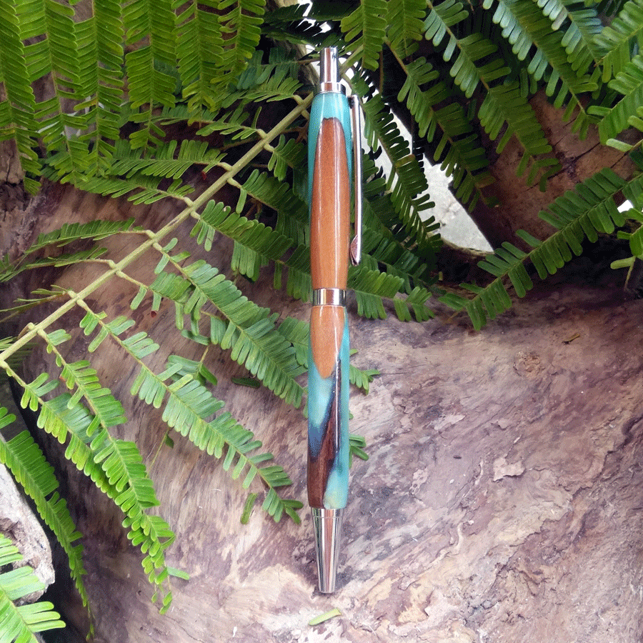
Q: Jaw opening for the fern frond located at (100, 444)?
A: 0.6 in wide.
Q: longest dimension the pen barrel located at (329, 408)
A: About 1.9 in.
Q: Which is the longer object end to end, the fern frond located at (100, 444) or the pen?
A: my pick is the pen
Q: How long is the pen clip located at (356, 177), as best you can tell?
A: About 1.7 in.
